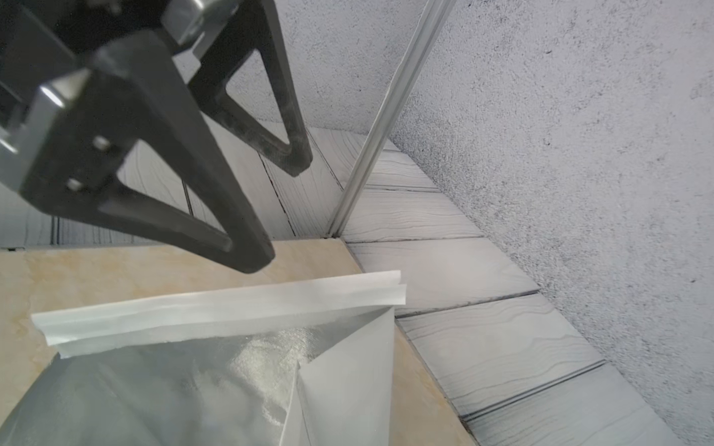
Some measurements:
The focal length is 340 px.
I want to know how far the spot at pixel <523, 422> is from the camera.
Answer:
52.7 centimeters
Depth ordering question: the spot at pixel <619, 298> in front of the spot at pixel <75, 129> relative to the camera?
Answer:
no
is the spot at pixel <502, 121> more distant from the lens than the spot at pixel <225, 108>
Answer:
yes
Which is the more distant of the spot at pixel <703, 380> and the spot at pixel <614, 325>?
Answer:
the spot at pixel <614, 325>
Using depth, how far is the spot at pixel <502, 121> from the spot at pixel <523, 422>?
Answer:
47.6 centimeters
